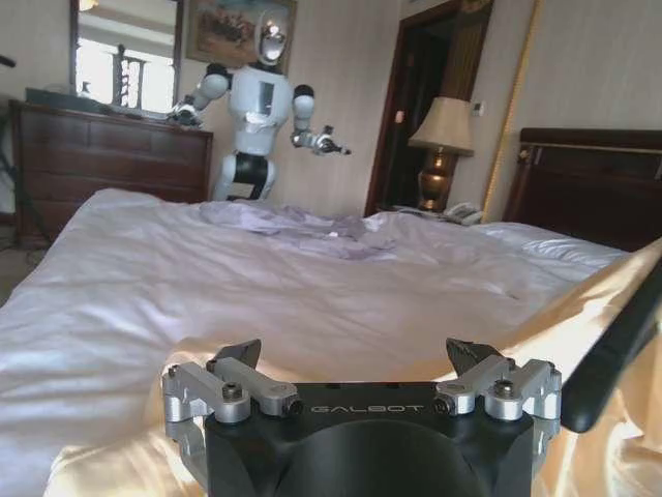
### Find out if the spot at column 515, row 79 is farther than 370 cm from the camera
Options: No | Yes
No

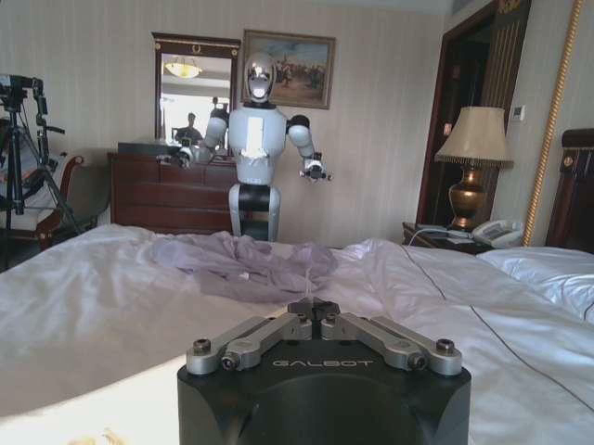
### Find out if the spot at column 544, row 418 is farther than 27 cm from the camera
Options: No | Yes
Yes

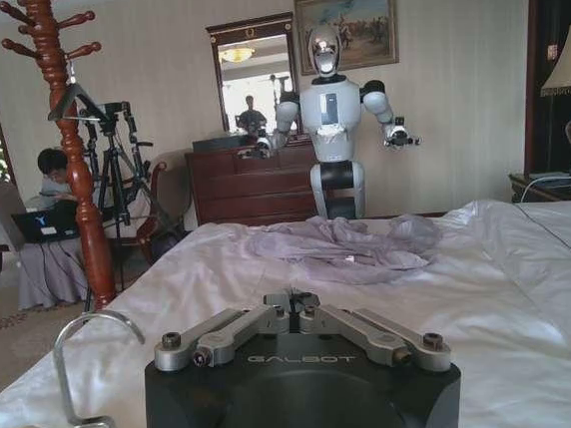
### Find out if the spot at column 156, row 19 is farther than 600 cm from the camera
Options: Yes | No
No

